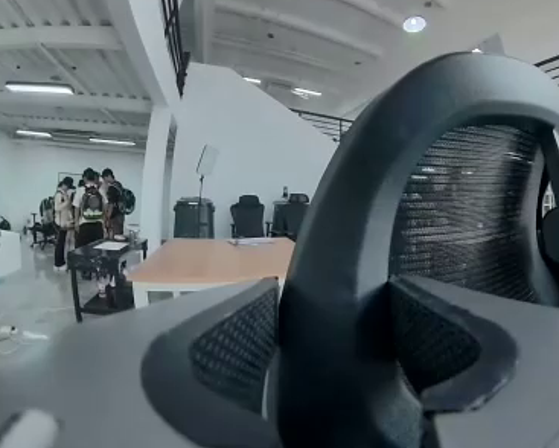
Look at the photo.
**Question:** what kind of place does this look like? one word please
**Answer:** office

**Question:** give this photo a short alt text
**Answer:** close-up of a chair in a white workspace

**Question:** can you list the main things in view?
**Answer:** there's a big mesh-backed chair up close, a wood-topped table, a black cart, more black chairs, ceiling lights and a group of people standing in the back.

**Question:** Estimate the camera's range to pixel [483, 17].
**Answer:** ~2.45 metres

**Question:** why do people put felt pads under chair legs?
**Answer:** to avoid scratching the floor

